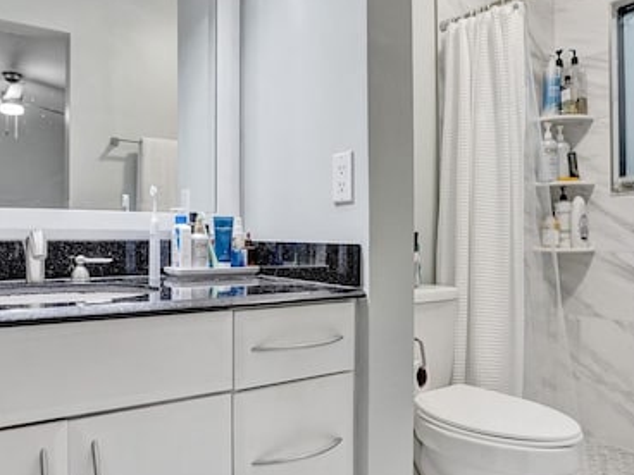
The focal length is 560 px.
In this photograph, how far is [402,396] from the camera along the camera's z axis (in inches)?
54.0

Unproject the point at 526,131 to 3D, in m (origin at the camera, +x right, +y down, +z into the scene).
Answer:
(0.77, -0.39, 2.09)

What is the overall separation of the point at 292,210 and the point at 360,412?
0.59 m

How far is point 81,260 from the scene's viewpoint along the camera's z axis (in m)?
1.52

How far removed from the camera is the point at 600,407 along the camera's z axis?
2549 millimetres

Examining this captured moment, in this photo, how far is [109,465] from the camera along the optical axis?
3.13 feet

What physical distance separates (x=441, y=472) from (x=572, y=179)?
155cm

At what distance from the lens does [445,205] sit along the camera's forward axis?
7.00 ft

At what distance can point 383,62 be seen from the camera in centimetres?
134

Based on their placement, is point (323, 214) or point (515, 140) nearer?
point (323, 214)

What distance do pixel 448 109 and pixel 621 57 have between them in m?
1.00

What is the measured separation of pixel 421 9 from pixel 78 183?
1.42 m

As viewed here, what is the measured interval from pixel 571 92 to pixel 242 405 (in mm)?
2159

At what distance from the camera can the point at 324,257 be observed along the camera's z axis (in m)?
1.42

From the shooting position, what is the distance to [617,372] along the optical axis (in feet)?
8.20

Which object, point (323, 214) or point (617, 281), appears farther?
point (617, 281)

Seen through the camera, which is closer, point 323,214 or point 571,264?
point 323,214

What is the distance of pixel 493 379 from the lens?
1942mm

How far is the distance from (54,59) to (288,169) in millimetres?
739

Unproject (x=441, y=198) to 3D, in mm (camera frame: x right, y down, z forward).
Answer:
(475, -147, 2146)

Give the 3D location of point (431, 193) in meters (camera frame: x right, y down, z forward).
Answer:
(0.44, -0.17, 2.19)

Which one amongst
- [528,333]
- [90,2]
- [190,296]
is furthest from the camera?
[528,333]

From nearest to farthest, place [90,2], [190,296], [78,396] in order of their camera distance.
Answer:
[78,396]
[190,296]
[90,2]
